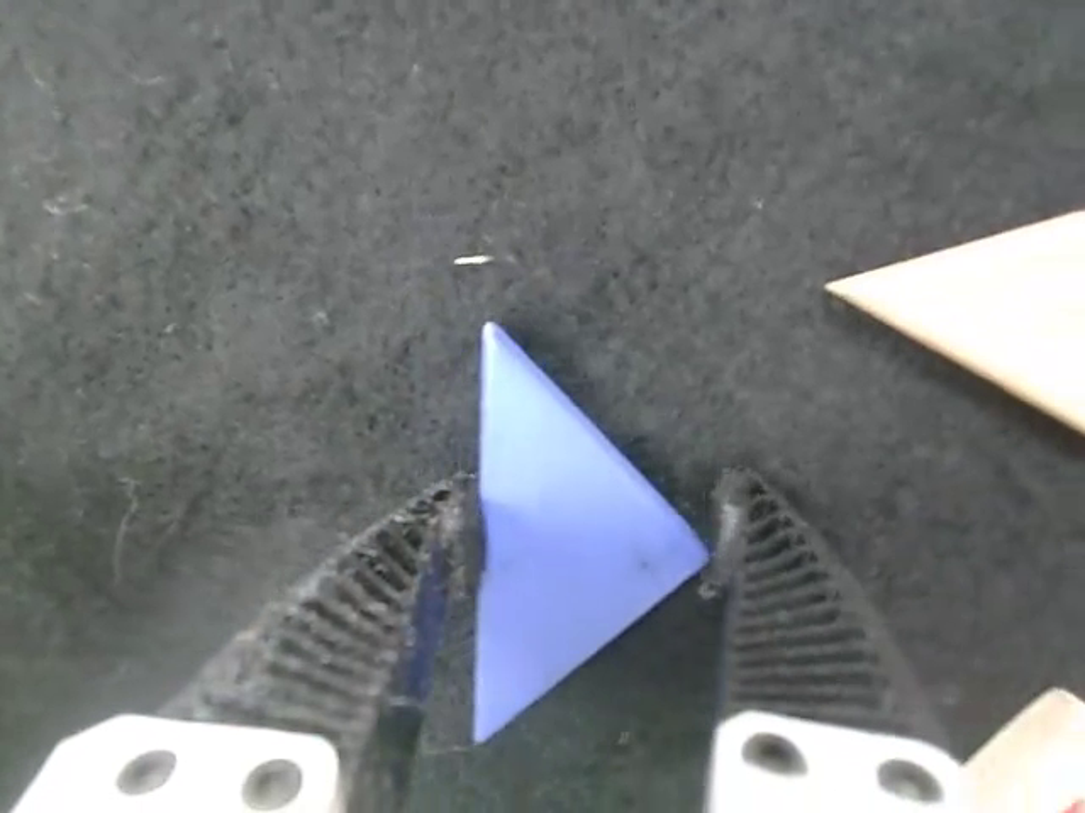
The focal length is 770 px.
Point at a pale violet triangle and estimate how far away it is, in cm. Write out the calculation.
Position in the image: (560, 542)
Edges: (484, 532), (697, 536)
Apparent size = √((697 - 484)² + (536 - 532)²) = 213 px
Actual size ≈ 3.3 cm
Distance = focal length · actual size / apparent size = 770 · 3.3 / 213 = 11.9 cm
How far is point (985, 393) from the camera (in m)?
0.12
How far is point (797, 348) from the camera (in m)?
0.12
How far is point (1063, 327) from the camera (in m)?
0.11
